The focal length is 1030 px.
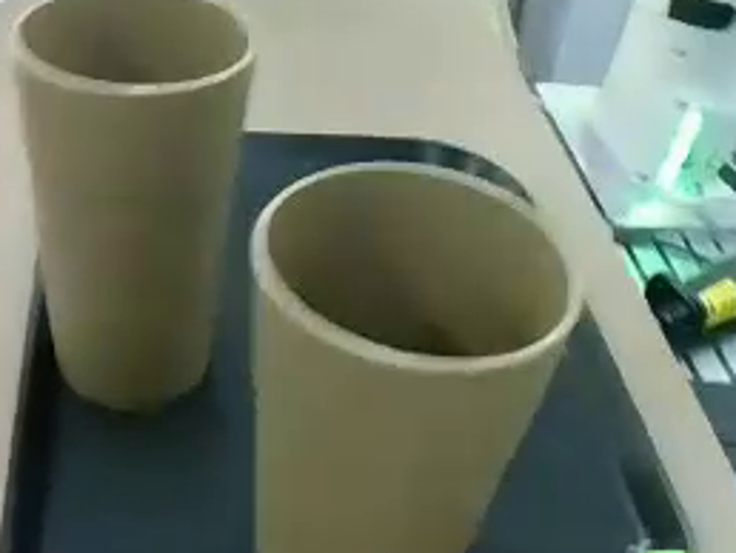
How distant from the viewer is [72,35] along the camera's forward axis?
1.217 ft

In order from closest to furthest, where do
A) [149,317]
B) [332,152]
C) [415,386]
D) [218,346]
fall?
[415,386] → [149,317] → [218,346] → [332,152]

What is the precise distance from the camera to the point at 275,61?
0.68m

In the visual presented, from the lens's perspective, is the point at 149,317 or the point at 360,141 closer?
the point at 149,317

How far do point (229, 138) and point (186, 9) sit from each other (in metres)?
0.07

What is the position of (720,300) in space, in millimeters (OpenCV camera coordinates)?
(246, 18, 697)

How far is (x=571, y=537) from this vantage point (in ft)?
1.29

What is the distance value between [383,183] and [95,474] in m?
0.17

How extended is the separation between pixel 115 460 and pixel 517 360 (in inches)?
8.00

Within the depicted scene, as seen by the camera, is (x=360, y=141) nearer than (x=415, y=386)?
No

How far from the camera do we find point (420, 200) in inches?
11.53

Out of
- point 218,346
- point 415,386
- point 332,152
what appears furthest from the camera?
point 332,152

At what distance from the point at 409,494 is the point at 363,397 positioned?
0.03 meters

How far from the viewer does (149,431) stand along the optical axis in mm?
402

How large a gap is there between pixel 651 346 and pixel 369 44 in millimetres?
332

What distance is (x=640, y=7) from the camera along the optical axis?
0.79 meters

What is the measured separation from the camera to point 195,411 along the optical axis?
41.4 cm

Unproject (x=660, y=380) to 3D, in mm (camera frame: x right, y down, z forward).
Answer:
(140, 50, 481)

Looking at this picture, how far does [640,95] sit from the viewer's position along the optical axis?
0.80 meters

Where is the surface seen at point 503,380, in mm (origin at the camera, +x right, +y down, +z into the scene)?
(32, 25, 243)

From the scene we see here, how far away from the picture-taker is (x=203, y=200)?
350 millimetres

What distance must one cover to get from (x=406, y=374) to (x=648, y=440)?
23.0 cm
